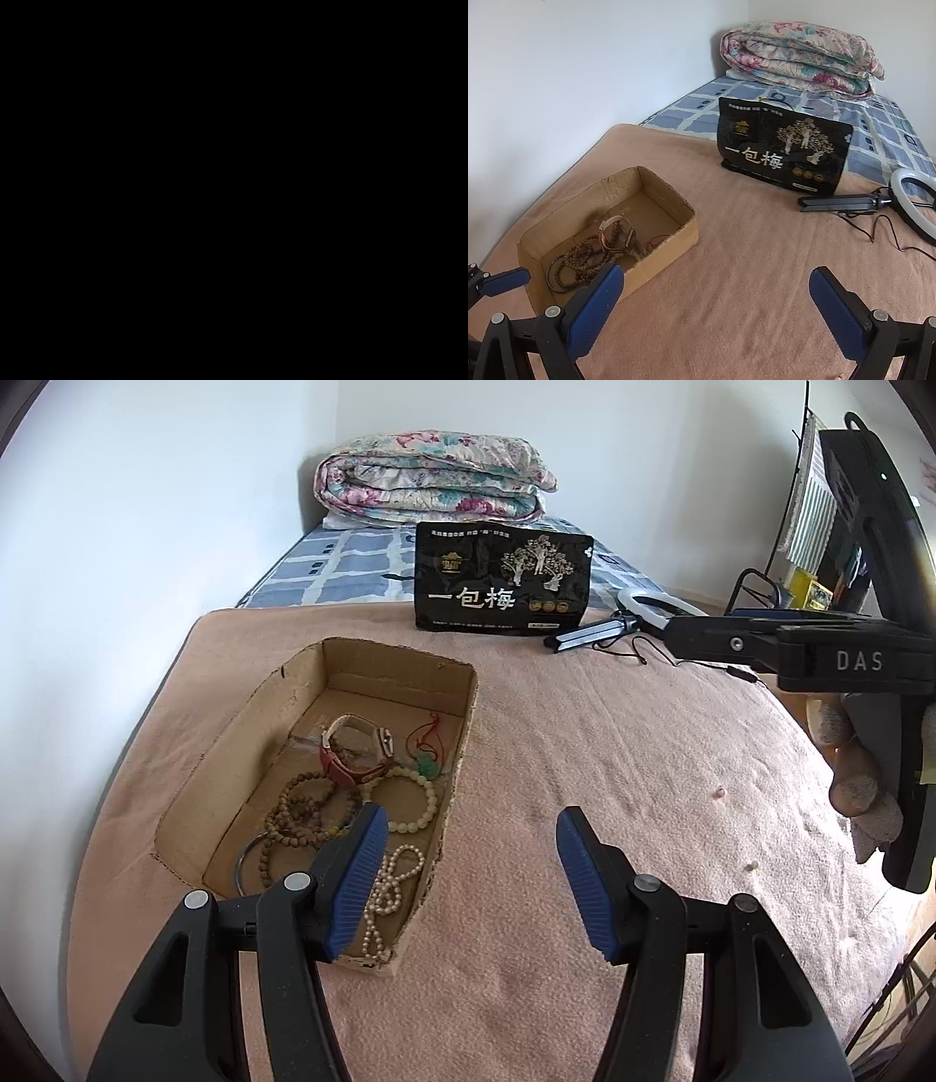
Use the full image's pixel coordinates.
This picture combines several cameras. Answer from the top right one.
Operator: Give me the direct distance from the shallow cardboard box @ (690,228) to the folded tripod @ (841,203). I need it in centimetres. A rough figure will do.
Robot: Close to 27 centimetres.
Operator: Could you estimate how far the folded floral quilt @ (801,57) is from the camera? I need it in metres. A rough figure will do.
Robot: Around 0.79 metres.
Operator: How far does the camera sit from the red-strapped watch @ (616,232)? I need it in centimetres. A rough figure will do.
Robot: 34 centimetres.
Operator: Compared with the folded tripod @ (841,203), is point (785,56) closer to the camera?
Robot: No.
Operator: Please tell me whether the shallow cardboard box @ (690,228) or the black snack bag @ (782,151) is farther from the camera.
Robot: Farther: the black snack bag
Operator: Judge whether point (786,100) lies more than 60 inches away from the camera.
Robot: No.
